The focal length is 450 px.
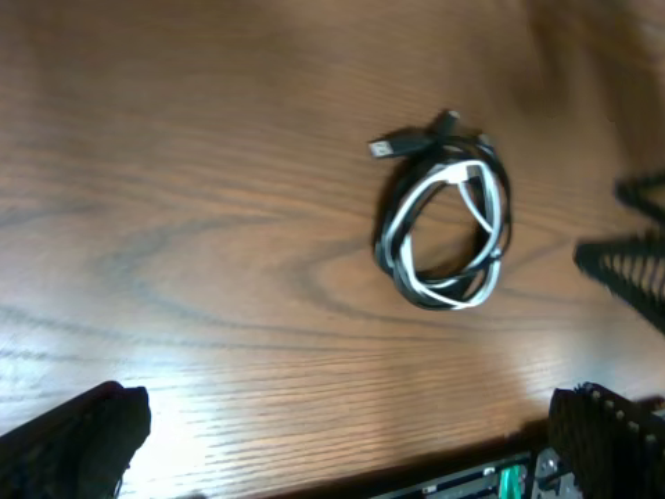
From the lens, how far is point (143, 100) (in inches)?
9.75

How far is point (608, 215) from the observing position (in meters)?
0.466

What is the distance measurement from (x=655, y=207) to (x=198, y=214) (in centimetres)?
29.7

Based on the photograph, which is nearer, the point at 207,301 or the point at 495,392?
the point at 207,301

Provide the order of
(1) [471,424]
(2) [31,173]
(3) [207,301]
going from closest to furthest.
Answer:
(2) [31,173]
(3) [207,301]
(1) [471,424]

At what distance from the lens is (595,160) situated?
1.450 ft

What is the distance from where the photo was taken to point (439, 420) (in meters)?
0.389

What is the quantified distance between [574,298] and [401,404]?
229 mm

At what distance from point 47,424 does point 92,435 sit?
0.011 metres

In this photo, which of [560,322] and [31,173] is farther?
[560,322]

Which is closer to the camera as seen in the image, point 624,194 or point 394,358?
point 624,194

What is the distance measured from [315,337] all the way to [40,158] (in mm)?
194

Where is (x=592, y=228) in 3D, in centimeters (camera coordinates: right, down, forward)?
(27.1, -2.2, 45.5)

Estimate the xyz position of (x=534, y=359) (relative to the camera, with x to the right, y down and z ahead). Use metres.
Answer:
(0.202, 0.110, 0.440)

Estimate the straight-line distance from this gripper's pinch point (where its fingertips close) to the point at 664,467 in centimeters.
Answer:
5.6

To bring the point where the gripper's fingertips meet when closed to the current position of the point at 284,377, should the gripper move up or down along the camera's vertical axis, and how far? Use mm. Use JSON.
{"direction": "down", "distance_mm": 55}

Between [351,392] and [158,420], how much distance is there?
136 mm

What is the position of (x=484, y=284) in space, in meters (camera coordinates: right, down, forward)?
(0.127, 0.030, 0.372)

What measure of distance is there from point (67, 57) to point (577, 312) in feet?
1.588

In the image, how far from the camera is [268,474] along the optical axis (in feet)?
1.041

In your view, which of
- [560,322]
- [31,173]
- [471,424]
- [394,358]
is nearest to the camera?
[31,173]

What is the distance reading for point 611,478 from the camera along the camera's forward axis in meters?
0.079

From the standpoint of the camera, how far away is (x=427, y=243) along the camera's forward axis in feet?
1.162

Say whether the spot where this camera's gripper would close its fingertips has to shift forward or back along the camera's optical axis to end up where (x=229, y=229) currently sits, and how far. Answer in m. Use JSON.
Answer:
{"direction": "forward", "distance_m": 0.185}

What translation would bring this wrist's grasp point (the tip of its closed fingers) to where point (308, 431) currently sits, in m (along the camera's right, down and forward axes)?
(-0.021, 0.099, 0.233)

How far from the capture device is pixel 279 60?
27.9 cm

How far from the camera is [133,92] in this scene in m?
0.245
